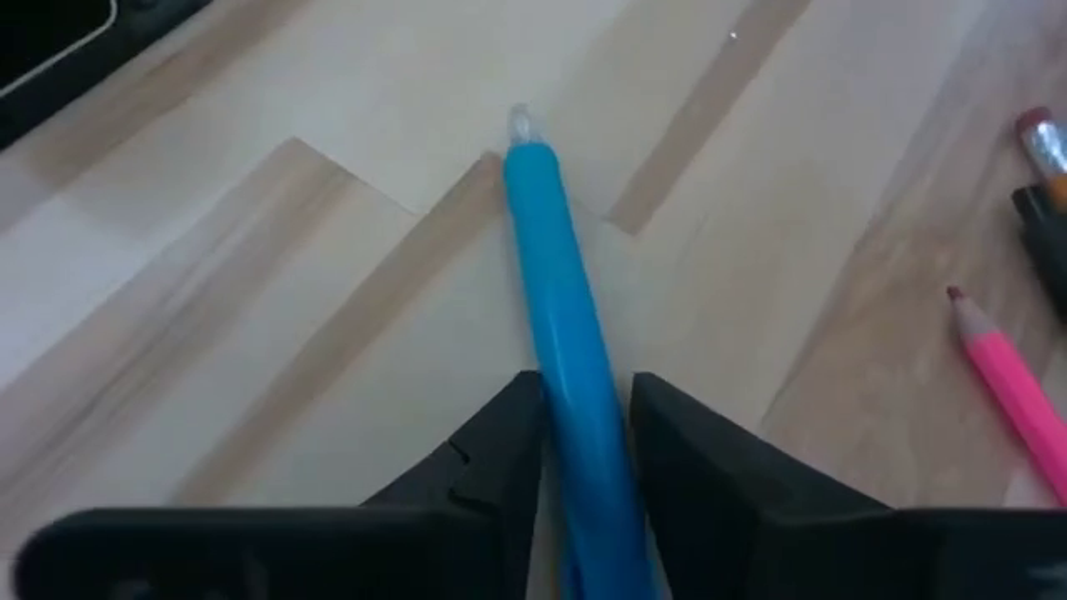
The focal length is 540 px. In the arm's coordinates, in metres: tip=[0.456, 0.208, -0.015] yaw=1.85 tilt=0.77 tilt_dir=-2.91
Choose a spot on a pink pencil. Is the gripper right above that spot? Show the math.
Pink pencil: pixel (1019, 392)
Going straight down, the gripper lands at: (588, 397)
Gap right in the image: about 0.080 m
Gap up in the image: about -0.002 m
Image right, in the arm's axes = (cos(yaw), sin(yaw)) = (cos(1.85), sin(1.85)) = (-0.276, 0.961)
Image up, in the arm's axes = (-sin(yaw), cos(yaw)) = (-0.961, -0.276)
Move = gap right * image right + gap up * image up = 0.080 * (-0.276, 0.961) + (-0.002) * (-0.961, -0.276) = (-0.020, 0.077) m
New position = tip + move = (0.456, 0.208) + (-0.020, 0.077) = (0.436, 0.285) m
Distance to move = sqrt((-0.020)^2 + 0.077^2) = 0.080 m
Lined up (within 0.02 m)? 0.080 >= 0.02, so no
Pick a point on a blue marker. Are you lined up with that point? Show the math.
Blue marker: pixel (564, 335)
Going straight down, the gripper lands at: (588, 397)
Gap right in the image: about -0.007 m
Gap up in the image: about 0.006 m
Image right, in the arm's axes = (cos(yaw), sin(yaw)) = (cos(1.85), sin(1.85)) = (-0.276, 0.961)
Image up, in the arm's axes = (-sin(yaw), cos(yaw)) = (-0.961, -0.276)
Move = gap right * image right + gap up * image up = -0.007 * (-0.276, 0.961) + 0.006 * (-0.961, -0.276) = (-0.004, -0.008) m
New position = tip + move = (0.456, 0.208) + (-0.004, -0.008) = (0.452, 0.200) m
Distance to move = sqrt((-0.004)^2 + (-0.008)^2) = 0.009 m
Lined up (within 0.02 m)? 0.009 < 0.02, so yes
